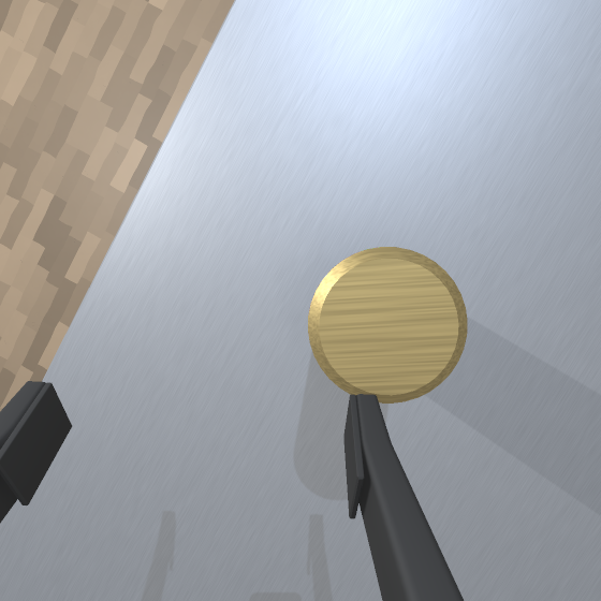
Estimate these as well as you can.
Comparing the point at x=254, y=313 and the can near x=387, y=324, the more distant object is the point at x=254, y=313.
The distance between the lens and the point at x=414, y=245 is 10.4 inches.
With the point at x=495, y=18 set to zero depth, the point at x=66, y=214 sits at 27.2 inches.
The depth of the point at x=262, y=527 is 11.2 inches.
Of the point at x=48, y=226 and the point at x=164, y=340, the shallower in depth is the point at x=164, y=340.
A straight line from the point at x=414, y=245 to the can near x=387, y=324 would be 5.6 inches long.
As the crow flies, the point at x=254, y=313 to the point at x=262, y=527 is 5.7 inches.
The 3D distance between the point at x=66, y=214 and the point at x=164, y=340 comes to 32.5 inches.
